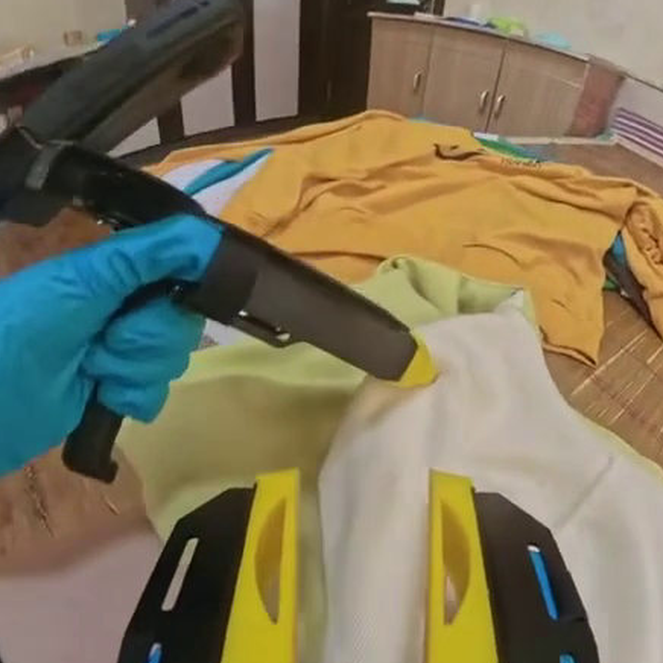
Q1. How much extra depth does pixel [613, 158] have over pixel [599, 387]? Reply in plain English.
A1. That's about 43.3 in.

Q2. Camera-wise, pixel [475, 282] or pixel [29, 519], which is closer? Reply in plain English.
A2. Should be pixel [475, 282].

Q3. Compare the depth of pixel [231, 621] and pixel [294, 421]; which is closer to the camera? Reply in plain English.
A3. Pixel [231, 621], by the look of it.

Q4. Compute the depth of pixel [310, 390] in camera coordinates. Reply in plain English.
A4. That's 12.3 in.

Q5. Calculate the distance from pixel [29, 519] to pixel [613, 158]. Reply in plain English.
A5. The distance is about 90.5 in.

